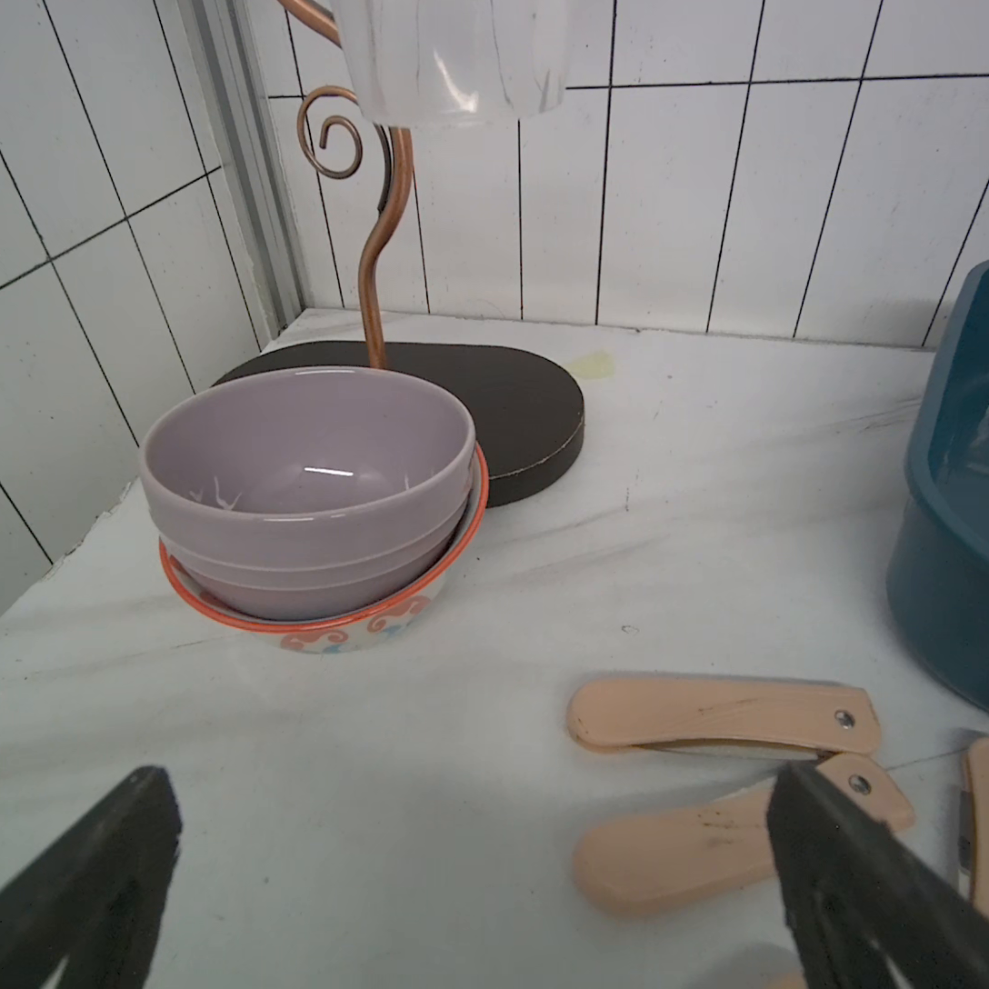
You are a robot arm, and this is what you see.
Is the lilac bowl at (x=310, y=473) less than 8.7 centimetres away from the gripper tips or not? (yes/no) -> no
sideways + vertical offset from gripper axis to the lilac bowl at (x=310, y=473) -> left by 6.0 centimetres, down by 3.5 centimetres
